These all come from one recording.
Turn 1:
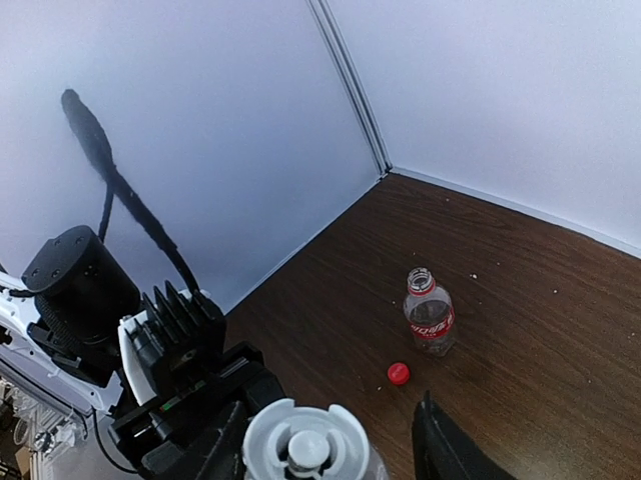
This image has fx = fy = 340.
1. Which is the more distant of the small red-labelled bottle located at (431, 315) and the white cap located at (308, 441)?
small red-labelled bottle
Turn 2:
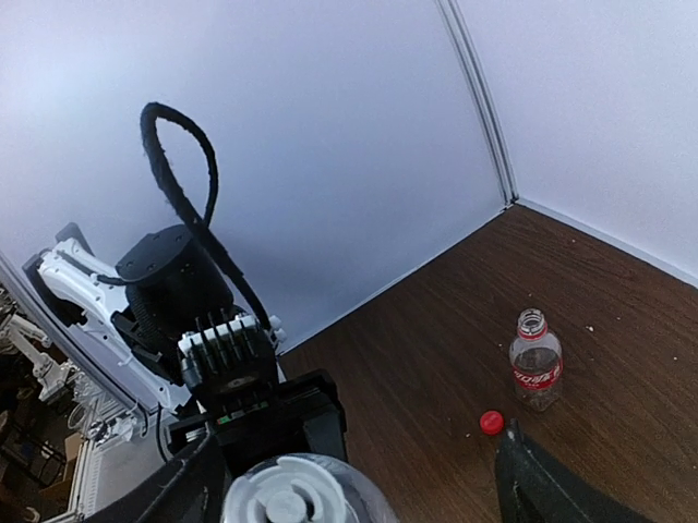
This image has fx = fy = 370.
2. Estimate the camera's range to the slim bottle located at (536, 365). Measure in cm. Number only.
35.5
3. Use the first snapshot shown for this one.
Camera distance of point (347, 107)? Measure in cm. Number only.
77.6
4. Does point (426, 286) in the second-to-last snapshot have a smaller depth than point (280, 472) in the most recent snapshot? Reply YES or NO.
NO
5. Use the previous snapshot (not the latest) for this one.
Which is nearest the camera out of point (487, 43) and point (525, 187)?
point (487, 43)
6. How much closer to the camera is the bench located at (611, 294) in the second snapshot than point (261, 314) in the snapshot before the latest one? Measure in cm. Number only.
17.3
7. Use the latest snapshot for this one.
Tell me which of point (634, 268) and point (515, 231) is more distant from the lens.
point (515, 231)
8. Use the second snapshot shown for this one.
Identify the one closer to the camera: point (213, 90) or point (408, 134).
point (213, 90)
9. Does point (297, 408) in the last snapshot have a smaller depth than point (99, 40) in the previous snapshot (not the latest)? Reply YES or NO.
YES
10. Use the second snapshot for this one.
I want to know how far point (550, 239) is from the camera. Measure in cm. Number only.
64.5
